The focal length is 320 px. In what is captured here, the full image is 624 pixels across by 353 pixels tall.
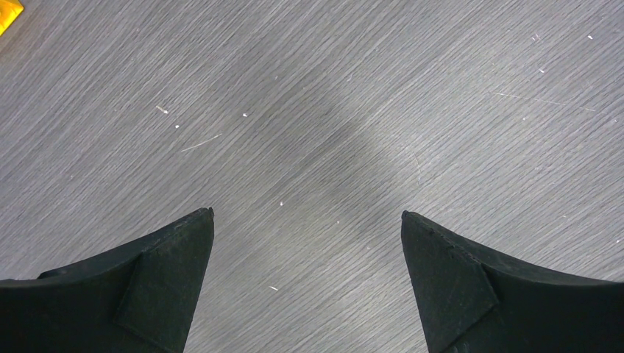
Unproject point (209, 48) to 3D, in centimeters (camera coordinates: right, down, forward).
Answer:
(-7.7, -9.7, 23.7)

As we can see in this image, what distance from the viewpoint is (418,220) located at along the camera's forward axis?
0.13m

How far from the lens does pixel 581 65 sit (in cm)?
20.9

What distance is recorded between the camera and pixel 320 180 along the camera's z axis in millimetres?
239

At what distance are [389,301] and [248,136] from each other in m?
0.17

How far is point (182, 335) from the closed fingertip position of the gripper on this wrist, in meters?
0.07

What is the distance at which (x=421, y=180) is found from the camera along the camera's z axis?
9.06 inches

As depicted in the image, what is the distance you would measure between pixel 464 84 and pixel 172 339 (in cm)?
22.4

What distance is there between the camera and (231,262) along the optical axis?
0.841 ft

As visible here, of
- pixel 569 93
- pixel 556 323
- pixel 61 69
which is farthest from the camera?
pixel 61 69

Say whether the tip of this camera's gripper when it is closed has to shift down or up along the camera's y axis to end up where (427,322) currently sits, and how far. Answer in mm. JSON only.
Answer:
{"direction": "down", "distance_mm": 35}

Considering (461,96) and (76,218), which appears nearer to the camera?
(461,96)

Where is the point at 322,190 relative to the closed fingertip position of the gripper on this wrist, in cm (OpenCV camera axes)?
(1.1, -0.9, 9.1)

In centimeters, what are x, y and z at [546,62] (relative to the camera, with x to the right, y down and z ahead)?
(15.7, -7.8, 21.1)

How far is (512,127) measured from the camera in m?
0.22

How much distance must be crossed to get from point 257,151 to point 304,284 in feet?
0.36

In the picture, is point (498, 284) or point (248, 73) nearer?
point (498, 284)

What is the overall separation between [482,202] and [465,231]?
0.02m

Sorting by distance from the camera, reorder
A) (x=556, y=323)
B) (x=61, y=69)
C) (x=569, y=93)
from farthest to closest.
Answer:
(x=61, y=69) → (x=569, y=93) → (x=556, y=323)

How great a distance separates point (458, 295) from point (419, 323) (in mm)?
174

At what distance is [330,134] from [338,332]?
15.6 centimetres

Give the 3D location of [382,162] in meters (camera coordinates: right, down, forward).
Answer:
(0.051, -0.011, 0.232)

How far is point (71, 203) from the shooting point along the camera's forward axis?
10.52 inches

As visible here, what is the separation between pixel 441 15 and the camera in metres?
0.21

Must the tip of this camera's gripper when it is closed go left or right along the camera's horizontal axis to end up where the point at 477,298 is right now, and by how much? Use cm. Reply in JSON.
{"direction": "right", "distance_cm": 4.5}

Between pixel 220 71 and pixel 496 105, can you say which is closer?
pixel 496 105

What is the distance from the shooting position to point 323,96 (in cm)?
23.1
